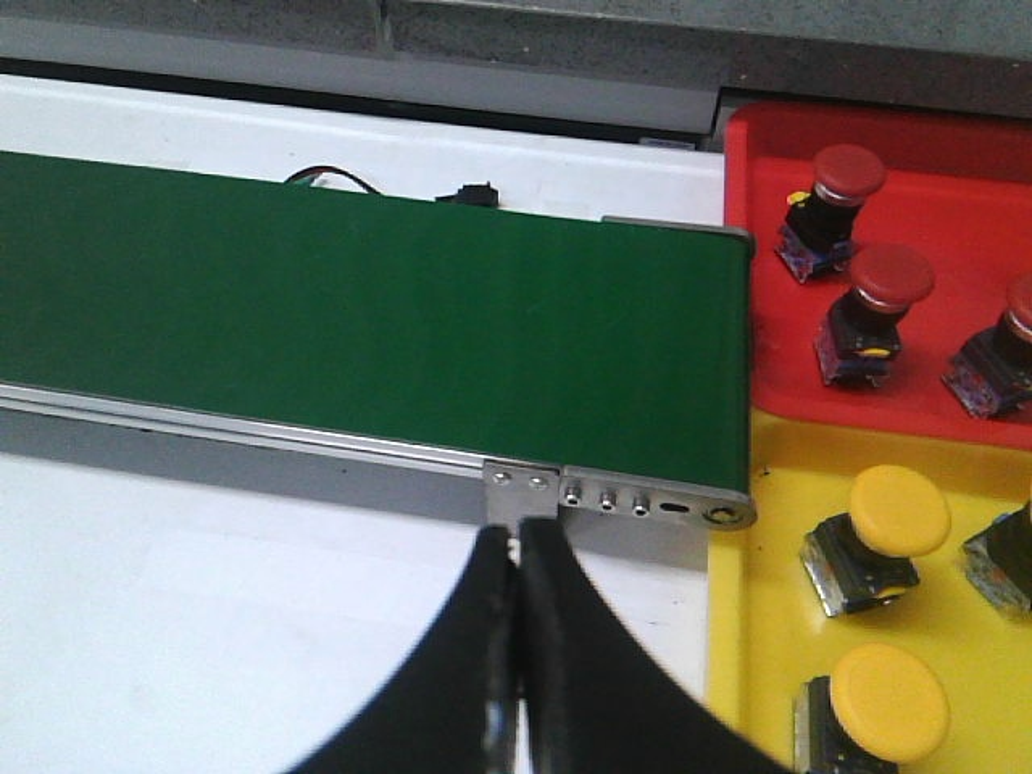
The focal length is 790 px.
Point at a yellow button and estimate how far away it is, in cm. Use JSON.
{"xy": [890, 705], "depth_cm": 26.4}
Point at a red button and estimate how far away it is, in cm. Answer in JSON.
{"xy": [847, 170], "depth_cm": 42.0}
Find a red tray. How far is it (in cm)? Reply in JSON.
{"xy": [955, 200], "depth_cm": 51.8}
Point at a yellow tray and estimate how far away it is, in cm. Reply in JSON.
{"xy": [771, 636], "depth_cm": 35.2}
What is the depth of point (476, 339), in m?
0.367
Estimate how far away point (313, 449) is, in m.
0.345
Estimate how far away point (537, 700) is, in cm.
8.3
